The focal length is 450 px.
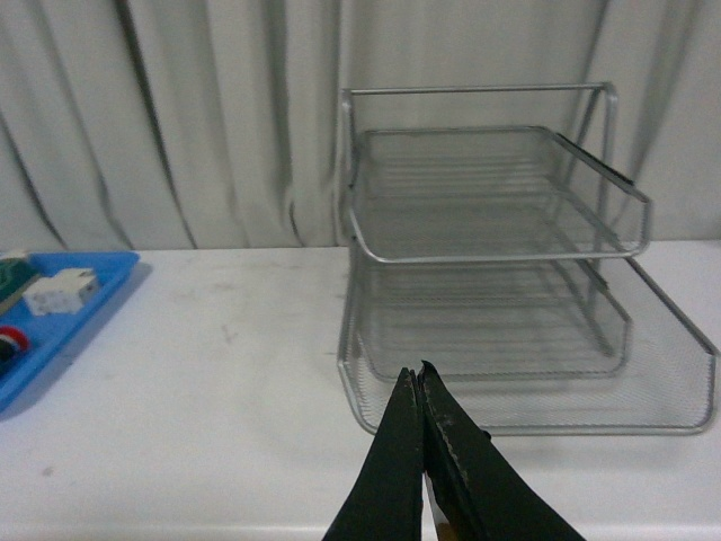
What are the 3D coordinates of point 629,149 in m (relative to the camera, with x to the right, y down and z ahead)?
(0.389, -0.184, 0.645)

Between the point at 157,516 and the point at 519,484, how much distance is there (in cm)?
38.9

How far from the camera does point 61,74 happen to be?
0.580 meters

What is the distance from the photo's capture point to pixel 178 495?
0.378 meters

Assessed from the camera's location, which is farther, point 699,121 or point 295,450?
point 699,121

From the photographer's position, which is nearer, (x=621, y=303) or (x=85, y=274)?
(x=621, y=303)

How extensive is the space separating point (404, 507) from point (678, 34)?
72.9 cm

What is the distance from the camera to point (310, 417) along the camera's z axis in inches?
17.44

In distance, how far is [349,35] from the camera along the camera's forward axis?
56.2 cm

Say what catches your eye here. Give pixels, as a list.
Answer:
- rack (496, 225)

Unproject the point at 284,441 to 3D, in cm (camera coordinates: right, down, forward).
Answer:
(-7.2, 15.6, 42.1)

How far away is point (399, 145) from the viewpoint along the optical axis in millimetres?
664

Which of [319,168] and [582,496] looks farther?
[319,168]

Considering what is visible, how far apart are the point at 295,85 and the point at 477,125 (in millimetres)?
264

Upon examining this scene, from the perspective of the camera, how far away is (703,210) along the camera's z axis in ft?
2.278

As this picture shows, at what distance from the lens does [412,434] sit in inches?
2.99

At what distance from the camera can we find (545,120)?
646mm

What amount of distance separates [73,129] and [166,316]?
29.3 centimetres
